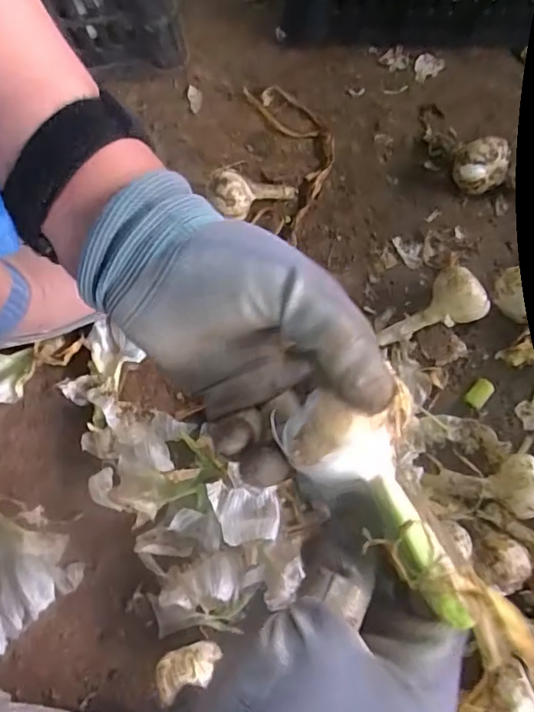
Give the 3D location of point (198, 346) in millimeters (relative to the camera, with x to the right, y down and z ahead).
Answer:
(-28, -4, 224)

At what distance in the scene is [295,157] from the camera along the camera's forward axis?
0.514 metres

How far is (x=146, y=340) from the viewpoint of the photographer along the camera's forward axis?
0.229 metres

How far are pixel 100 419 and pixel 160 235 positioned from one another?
0.286 m

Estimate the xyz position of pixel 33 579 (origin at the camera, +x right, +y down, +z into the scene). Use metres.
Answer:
(-0.185, 0.177, 0.429)

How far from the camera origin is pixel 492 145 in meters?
0.463

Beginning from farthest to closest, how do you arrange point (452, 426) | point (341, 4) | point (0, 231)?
point (341, 4) → point (452, 426) → point (0, 231)

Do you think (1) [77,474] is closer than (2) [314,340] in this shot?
No

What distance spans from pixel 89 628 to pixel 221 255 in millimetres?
370

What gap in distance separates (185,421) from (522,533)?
0.280 metres

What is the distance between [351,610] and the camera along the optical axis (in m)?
0.194

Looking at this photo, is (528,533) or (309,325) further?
(528,533)

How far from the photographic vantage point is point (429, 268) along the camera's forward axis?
1.598 feet

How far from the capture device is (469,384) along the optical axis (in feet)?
1.513

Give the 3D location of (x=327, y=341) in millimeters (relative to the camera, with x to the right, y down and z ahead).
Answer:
(21, -5, 189)

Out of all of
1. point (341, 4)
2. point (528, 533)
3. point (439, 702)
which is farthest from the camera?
point (341, 4)

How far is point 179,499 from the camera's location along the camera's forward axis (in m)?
0.446

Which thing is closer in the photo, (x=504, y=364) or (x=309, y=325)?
(x=309, y=325)

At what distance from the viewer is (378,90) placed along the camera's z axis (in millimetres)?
519

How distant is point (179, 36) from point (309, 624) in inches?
19.56

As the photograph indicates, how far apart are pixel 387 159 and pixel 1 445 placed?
17.17 inches

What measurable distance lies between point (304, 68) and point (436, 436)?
0.366 metres

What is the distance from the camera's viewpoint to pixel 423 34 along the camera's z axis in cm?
52.3
